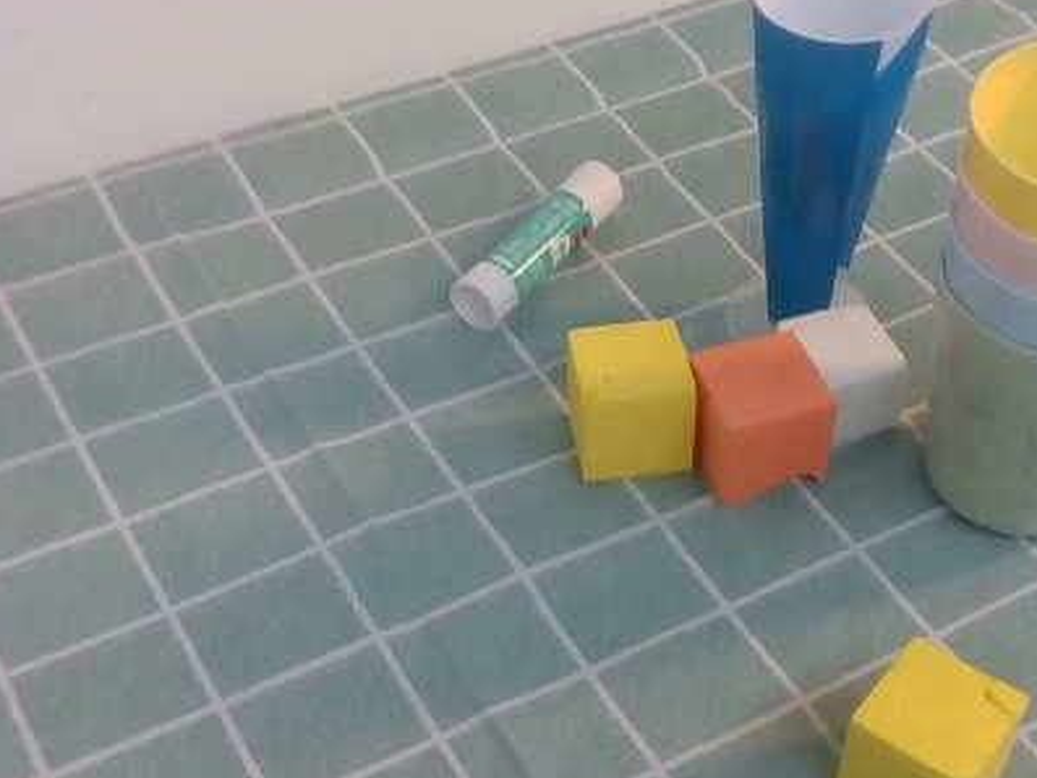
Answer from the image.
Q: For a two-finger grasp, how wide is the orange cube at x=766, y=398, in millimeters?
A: 42 millimeters.
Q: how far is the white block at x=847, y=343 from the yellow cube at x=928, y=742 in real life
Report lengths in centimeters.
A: 15.8 centimeters.
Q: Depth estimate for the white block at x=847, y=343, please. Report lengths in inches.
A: 19.9 inches.
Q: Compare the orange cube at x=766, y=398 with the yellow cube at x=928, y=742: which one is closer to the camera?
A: The yellow cube.
